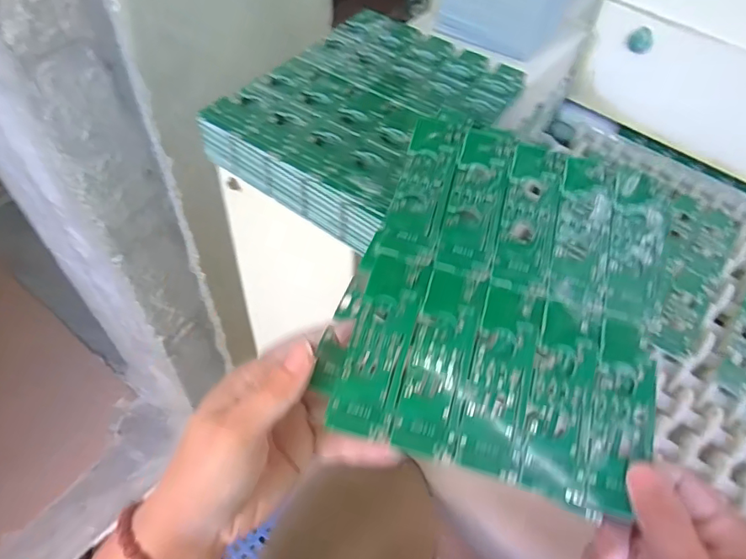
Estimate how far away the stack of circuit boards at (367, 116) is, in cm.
40.5
